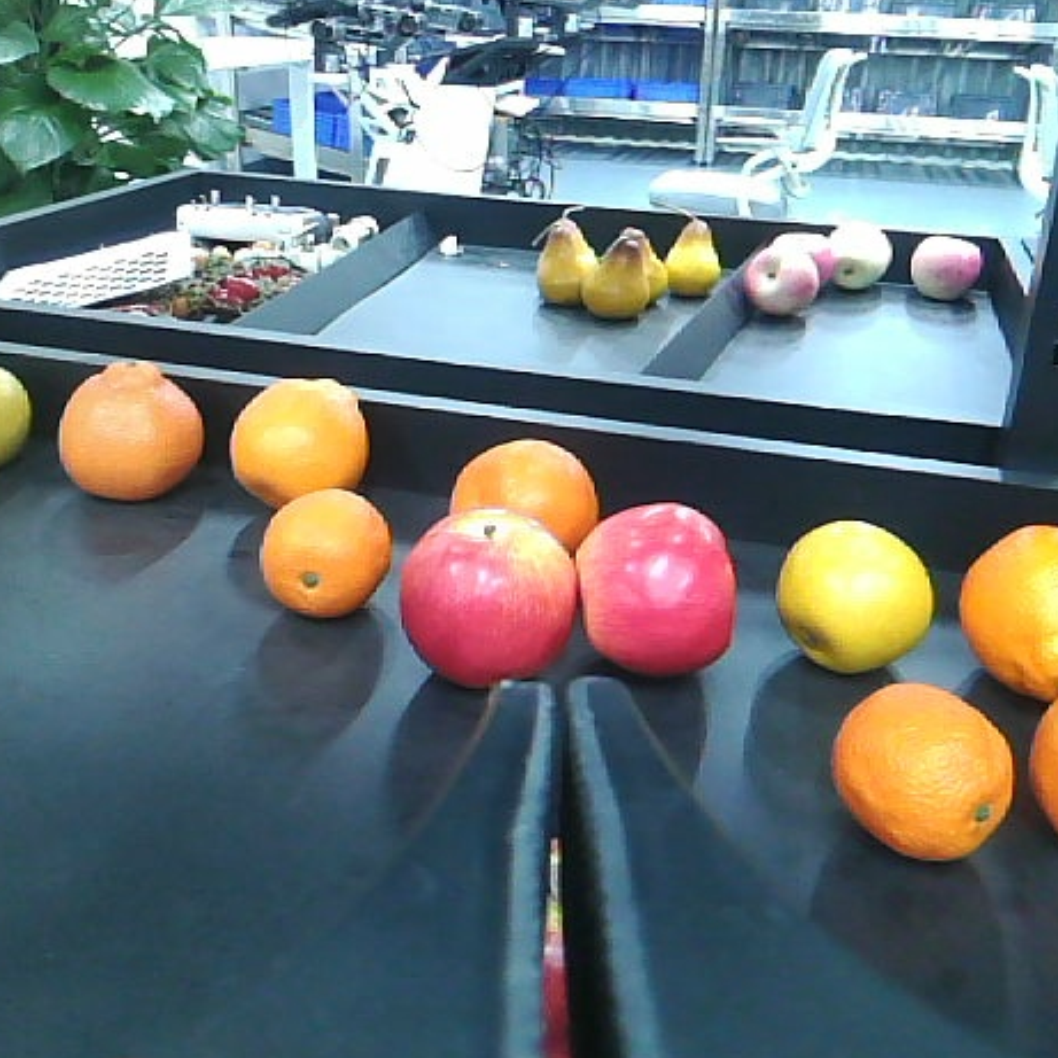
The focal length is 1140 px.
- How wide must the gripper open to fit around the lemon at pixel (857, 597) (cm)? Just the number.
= 8.1
